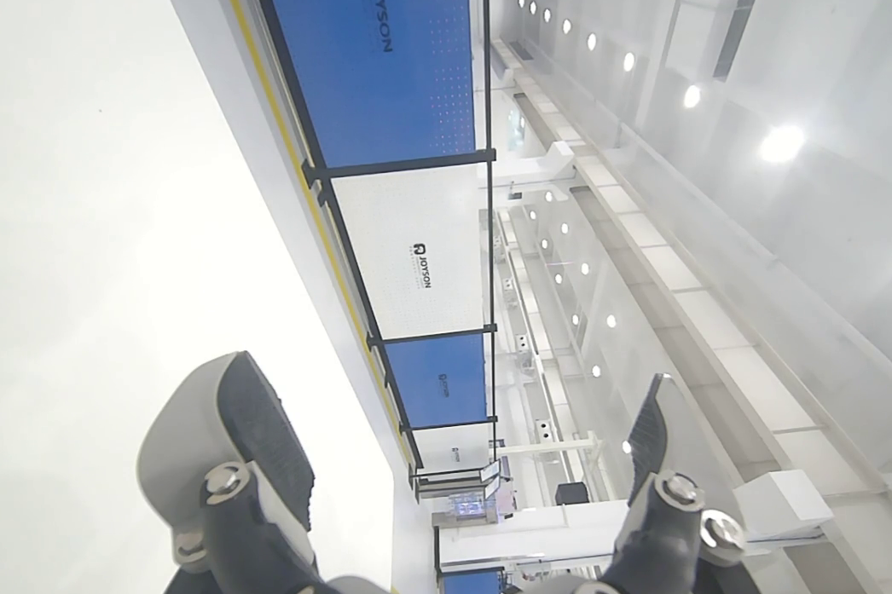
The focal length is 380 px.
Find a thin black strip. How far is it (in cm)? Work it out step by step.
Pixel: (488, 153)
Opposite edges: (314, 175), (495, 154)
Span in pixels = sqrt((495 - 314)^2 + (175 - 154)^2) = 182 px
Physical span ≈ 86.1 cm
Depth = focal length * physical span / span in pixels = 380 * 86.1 / 182 = 179.8 cm
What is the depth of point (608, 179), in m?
5.26
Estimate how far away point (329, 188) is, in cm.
180.1
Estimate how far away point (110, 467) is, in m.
0.21
